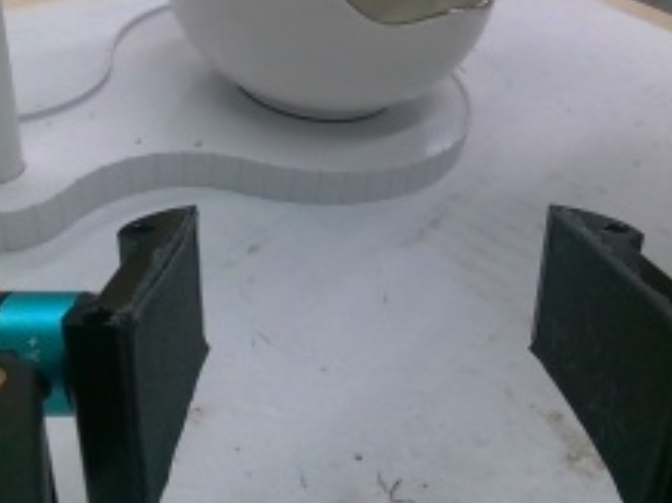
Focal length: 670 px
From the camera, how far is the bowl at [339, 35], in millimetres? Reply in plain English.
In this image, the depth of the bowl at [339, 35] is roughly 228 millimetres.
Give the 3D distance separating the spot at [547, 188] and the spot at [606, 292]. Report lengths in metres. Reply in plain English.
Measured in 3D, the distance from the spot at [547, 188] to the spot at [606, 292] is 0.220 metres.
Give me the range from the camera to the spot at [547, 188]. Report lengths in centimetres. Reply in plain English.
The camera sees the spot at [547, 188] at a depth of 30.2 centimetres.
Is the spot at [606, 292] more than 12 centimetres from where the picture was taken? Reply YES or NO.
NO.
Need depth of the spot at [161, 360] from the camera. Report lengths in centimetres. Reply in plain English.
The spot at [161, 360] sits 8.5 centimetres from the camera.
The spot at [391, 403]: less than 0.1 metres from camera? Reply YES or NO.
NO.
